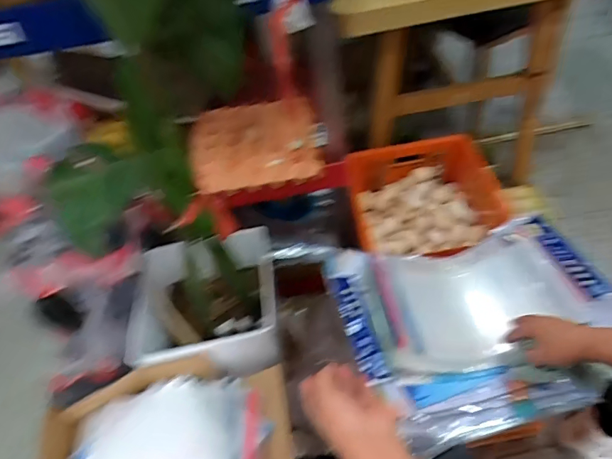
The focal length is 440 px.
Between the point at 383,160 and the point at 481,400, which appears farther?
the point at 383,160

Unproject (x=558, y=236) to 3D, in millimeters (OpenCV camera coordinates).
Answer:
(457, 13, 765)

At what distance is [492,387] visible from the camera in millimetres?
634

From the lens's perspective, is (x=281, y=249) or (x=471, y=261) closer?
(x=471, y=261)

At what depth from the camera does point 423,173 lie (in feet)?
3.665

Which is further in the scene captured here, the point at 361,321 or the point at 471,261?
the point at 471,261

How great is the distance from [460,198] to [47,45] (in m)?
0.888

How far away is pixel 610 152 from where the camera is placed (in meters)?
1.284

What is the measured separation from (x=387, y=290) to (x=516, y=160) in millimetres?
839

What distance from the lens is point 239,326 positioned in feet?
3.102

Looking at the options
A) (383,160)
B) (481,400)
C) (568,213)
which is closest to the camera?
(481,400)

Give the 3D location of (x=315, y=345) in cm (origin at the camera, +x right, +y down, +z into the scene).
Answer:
(2.4, 28.2, 106.4)

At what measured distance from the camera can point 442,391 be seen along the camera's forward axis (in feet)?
2.069

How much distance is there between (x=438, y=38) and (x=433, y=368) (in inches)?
43.70

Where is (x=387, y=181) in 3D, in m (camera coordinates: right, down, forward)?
(0.211, -0.123, 1.113)

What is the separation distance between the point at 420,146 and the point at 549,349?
635 millimetres

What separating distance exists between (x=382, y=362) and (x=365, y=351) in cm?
3.4

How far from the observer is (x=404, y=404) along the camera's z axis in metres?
0.622

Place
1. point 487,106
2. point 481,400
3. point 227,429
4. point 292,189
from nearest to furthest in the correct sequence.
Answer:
1. point 481,400
2. point 227,429
3. point 292,189
4. point 487,106

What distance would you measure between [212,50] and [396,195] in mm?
556

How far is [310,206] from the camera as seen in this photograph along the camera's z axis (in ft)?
4.073

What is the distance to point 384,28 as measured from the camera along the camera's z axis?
2.617 ft

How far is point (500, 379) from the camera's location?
638 mm
